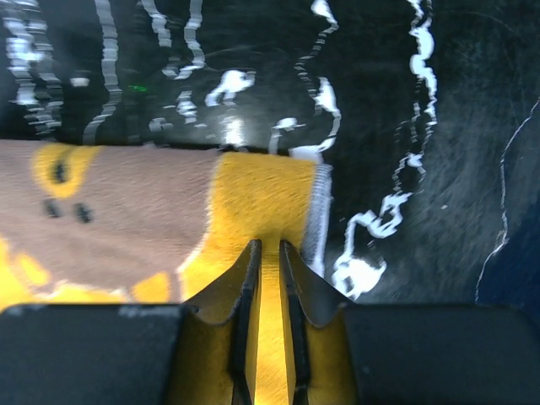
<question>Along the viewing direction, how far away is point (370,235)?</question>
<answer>6.0 inches</answer>
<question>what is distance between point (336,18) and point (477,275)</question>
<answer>4.9 inches</answer>
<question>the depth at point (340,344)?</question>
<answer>1.5 inches</answer>
